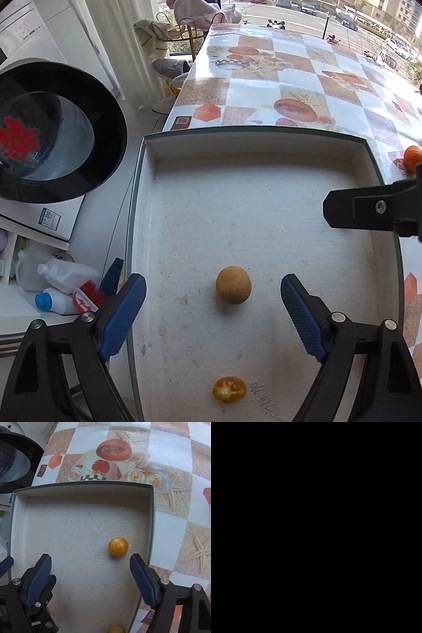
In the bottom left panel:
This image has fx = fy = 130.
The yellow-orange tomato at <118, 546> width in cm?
Around 2.3 centimeters, I'd say.
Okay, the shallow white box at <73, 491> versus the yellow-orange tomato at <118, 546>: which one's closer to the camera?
Should be the yellow-orange tomato.
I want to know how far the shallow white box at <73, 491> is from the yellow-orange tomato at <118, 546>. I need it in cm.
About 9.1 centimeters, straight-line.
